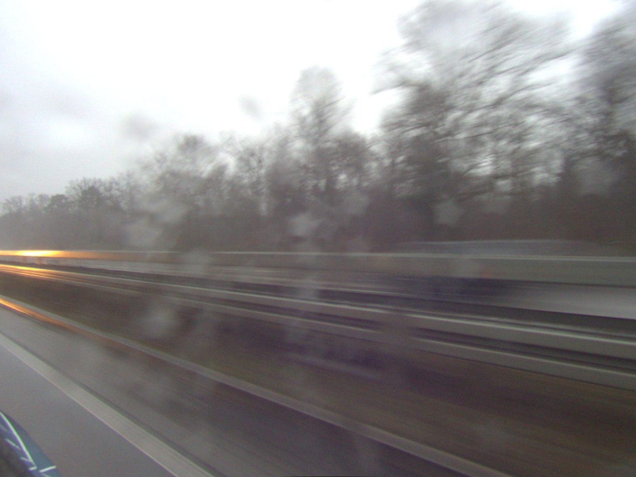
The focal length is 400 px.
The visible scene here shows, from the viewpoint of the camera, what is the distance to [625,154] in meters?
32.0

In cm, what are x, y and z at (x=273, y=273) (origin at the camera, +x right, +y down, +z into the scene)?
(-56, 44, 509)

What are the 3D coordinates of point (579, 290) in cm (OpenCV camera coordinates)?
(190, 37, 281)

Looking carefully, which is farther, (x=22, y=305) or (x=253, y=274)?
(x=22, y=305)

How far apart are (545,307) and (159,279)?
254 inches

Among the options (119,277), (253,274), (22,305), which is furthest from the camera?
(22,305)

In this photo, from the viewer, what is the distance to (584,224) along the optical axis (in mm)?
24363

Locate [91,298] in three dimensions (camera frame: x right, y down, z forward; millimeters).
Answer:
(-5886, 1524, 10523)

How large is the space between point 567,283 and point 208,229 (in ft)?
187

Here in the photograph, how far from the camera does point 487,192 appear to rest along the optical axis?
1115 inches

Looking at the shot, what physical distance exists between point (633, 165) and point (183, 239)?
6831cm

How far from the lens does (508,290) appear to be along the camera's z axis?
10.3ft

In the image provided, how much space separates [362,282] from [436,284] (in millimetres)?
831

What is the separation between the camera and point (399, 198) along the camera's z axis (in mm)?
35580

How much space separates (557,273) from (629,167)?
25378 mm

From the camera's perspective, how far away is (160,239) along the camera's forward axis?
6496 cm

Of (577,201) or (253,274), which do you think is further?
(577,201)

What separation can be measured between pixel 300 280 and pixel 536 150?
25022mm

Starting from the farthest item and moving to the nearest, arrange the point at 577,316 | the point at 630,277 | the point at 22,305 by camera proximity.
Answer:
the point at 22,305 → the point at 577,316 → the point at 630,277

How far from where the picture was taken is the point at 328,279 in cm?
446

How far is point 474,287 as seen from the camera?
3312 mm

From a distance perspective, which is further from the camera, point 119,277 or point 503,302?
point 119,277

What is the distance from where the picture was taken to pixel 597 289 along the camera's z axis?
278cm
